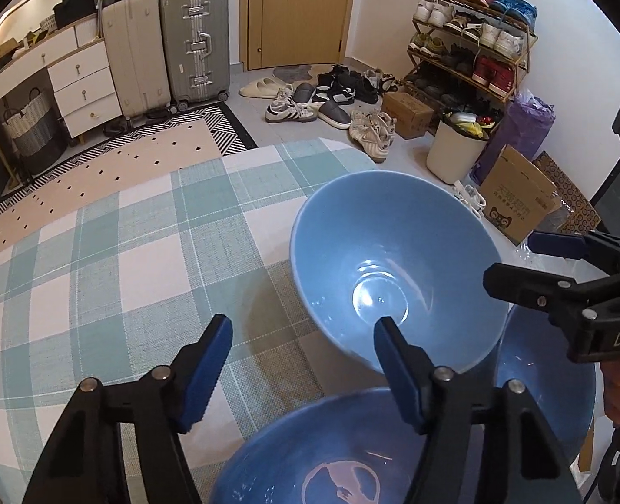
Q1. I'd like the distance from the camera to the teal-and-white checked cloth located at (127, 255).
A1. 0.29 meters.

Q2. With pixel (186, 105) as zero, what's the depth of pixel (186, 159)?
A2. -0.32 meters.

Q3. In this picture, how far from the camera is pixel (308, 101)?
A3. 1.70 meters.

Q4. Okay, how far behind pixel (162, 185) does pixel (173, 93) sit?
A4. 1.11 meters.

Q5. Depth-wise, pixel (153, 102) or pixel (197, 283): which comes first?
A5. Pixel (197, 283).

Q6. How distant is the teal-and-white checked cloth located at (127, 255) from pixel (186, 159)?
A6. 1.19 meters.

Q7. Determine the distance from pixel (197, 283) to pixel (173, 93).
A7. 1.87 meters.

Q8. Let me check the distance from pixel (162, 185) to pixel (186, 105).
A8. 1.71 meters.

